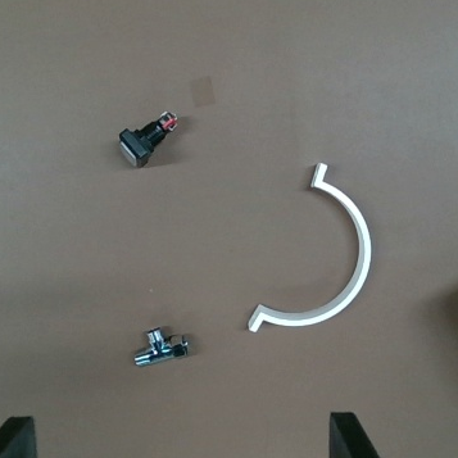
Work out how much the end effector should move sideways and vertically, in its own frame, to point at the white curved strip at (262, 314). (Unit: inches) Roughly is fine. Right by 2 in and down by 2 in.
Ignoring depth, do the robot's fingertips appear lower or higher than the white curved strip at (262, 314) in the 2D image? Lower.
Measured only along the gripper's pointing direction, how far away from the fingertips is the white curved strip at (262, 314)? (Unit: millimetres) 369 mm.
